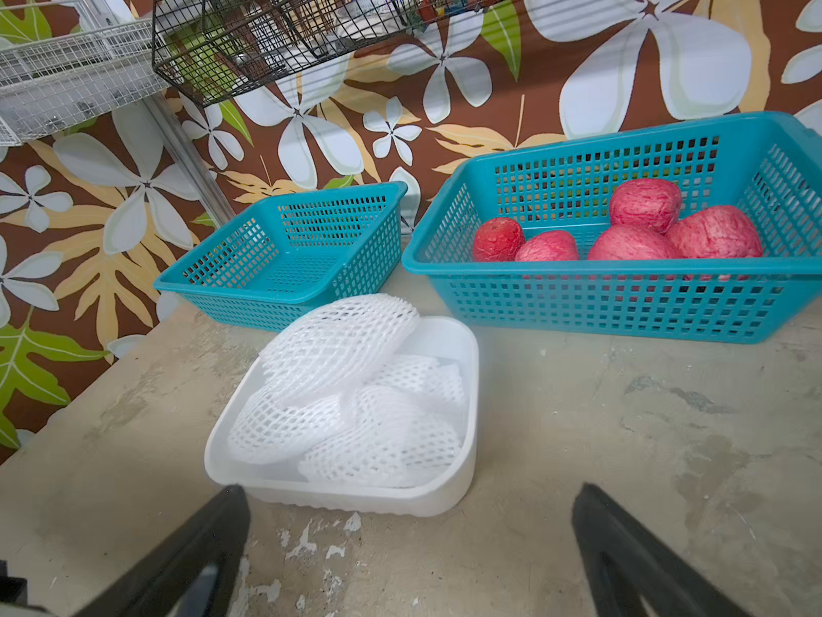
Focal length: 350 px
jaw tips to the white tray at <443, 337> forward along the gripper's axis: 23.2 centimetres
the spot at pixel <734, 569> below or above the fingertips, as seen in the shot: below
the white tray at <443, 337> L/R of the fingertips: right
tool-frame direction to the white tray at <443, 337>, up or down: down
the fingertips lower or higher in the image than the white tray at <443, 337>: lower
